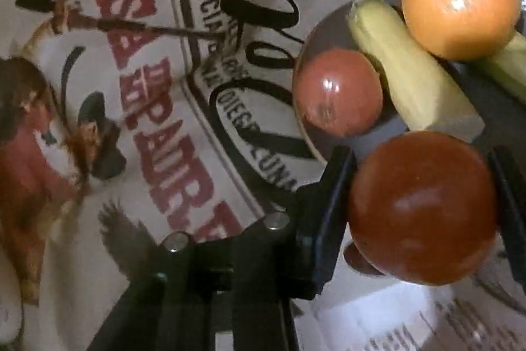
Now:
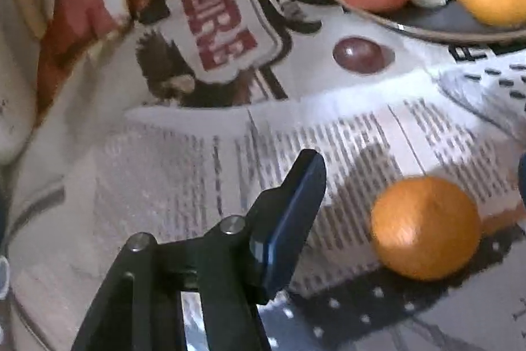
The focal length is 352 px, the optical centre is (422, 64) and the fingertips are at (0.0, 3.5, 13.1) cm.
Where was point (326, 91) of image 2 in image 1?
[344, 302]
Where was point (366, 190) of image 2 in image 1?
out of view
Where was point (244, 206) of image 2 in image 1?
out of view
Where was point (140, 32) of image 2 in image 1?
[98, 200]
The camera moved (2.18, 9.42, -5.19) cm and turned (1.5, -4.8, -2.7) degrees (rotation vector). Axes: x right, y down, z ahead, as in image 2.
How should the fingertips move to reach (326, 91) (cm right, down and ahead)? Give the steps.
Match in image 1: (344, 302)
Lens distortion: too large to triangulate
Estimated depth ≈ 18.1 cm
Right of the camera ≈ -5.1 cm
Down from the camera ≈ 1.5 cm
From the fingertips = (right, down, depth) − fingertips = (-5.1, 1.5, 18.1) − (0.0, 3.5, 13.1) = (-5.1, -2.0, 5.0) cm
Is that point where the fingertips would close? no
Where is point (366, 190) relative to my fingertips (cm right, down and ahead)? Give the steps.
Match in image 1: out of view, so can't triangulate
Estimated depth ≈ 13.7 cm
Right of the camera ≈ -2.3 cm
Down from the camera ≈ 5.2 cm
From the fingertips = (right, down, depth) − fingertips = (-2.3, 5.2, 13.7) − (0.0, 3.5, 13.1) = (-2.3, 1.7, 0.6) cm
Is that point where the fingertips would close? no
